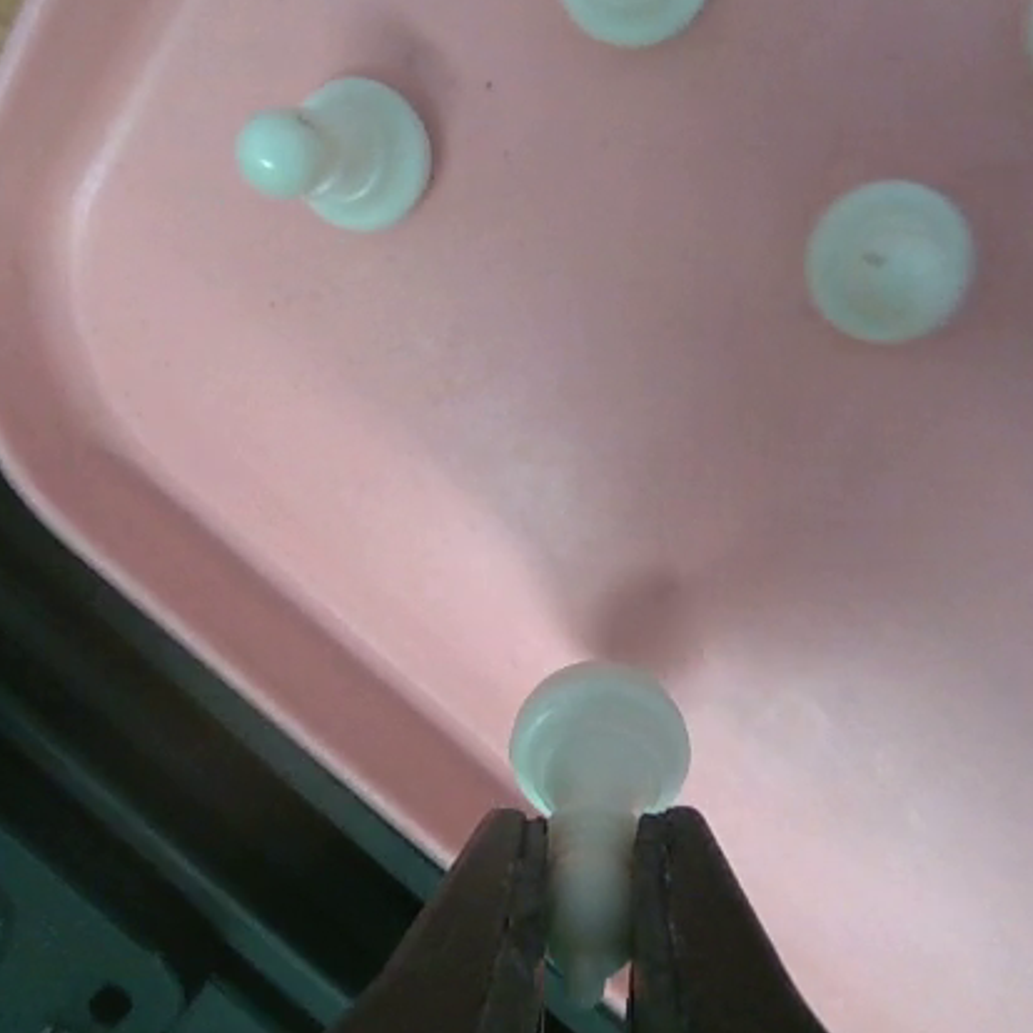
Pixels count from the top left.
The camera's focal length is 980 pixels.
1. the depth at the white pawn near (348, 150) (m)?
0.102 m.
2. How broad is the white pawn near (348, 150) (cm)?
1.5 cm.
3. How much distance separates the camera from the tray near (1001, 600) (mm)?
109 mm.
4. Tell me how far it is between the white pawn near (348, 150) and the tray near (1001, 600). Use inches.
3.4 in.
